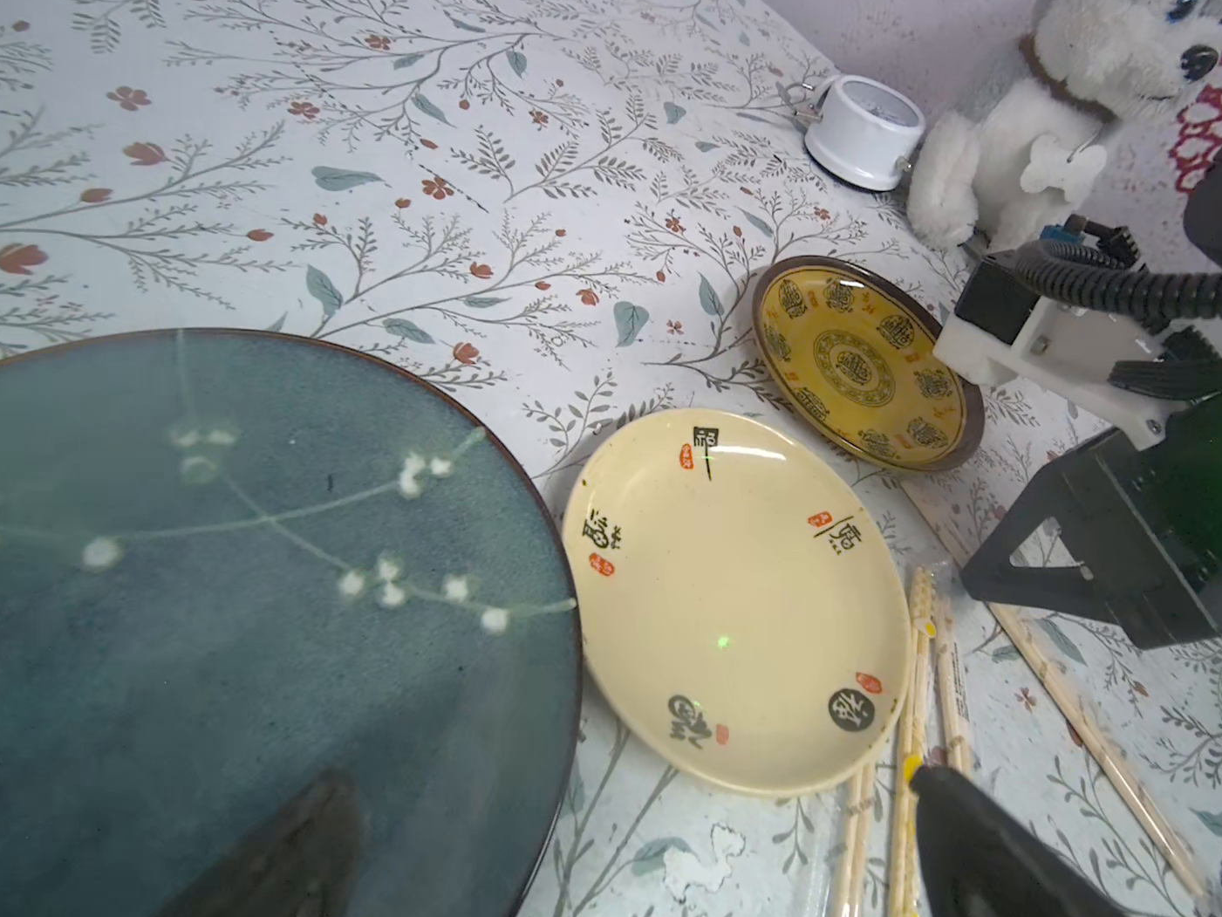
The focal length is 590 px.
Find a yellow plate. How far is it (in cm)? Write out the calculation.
Pixel: (743, 608)
Opposite edges: (703, 410), (777, 795)
Size in pixels = sqrt((777 - 703)^2 + (795 - 410)^2) = 392 px
Physical size ≈ 14.6 cm
Distance from the camera = focal length * physical size / size in pixels = 590 * 14.6 / 392 = 22.0 cm
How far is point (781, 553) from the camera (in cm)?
25.3
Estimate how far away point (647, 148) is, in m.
0.400
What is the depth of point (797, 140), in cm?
48.0
